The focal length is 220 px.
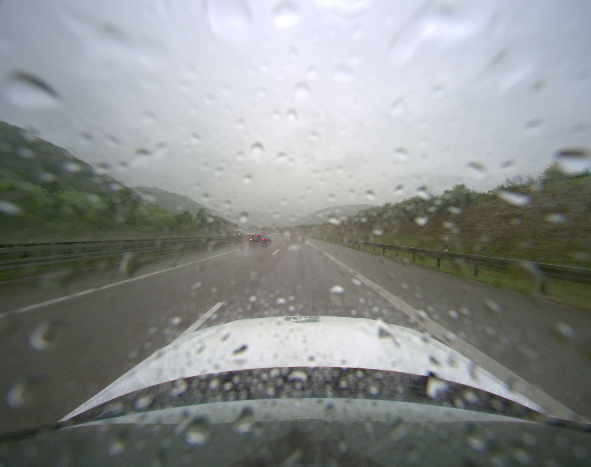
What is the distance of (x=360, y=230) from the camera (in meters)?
41.0

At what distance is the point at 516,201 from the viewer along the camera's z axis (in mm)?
14858

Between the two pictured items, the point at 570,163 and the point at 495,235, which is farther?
the point at 570,163

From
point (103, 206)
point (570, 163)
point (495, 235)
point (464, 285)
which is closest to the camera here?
point (464, 285)

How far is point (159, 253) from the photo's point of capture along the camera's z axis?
15907mm

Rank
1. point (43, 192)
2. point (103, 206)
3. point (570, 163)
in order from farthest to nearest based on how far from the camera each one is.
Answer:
point (103, 206) → point (43, 192) → point (570, 163)

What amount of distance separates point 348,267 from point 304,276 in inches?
105

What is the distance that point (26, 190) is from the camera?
30161mm

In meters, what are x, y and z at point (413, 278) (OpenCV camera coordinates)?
(3.65, 1.47, 7.07)

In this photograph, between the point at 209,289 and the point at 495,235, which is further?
the point at 495,235

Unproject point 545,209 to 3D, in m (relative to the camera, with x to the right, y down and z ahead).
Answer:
(13.25, -1.19, 11.90)

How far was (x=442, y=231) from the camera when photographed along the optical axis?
17.5 m

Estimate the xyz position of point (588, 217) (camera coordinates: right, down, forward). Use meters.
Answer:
(12.42, -0.64, 9.51)

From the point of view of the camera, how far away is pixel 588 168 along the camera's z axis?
16937mm

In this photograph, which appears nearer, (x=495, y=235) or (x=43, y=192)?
(x=495, y=235)

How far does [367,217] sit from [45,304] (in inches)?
1676

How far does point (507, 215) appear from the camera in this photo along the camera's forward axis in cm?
1388

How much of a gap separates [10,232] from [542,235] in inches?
1852

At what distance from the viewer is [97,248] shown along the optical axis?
43.4ft

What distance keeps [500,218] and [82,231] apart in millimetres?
50855

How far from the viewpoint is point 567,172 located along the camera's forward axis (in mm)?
17888

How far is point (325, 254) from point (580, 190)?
14.1 meters

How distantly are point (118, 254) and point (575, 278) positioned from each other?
1755 centimetres
